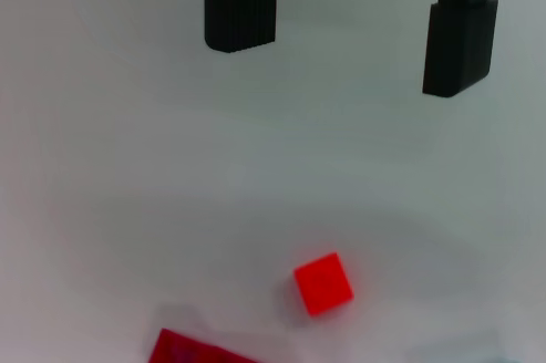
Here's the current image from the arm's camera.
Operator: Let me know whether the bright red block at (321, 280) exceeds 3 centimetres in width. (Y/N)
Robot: N
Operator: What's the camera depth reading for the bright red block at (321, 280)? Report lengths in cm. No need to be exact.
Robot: about 22 centimetres
